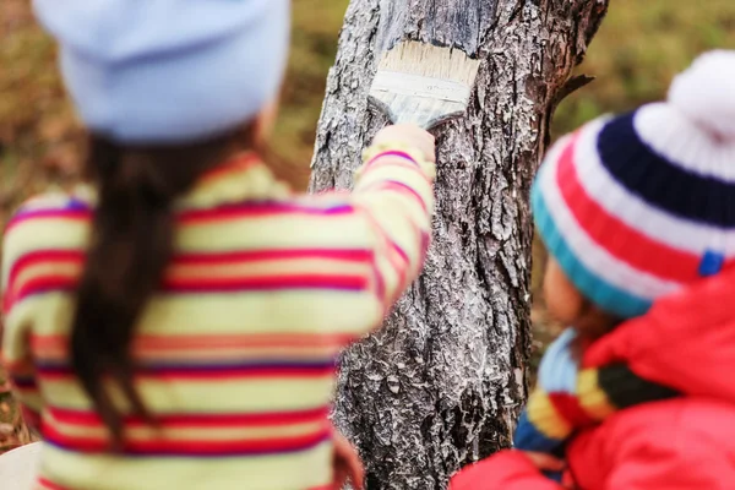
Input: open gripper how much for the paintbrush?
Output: About 0.09 meters.
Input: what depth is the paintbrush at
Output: I'd estimate 1.28 meters.
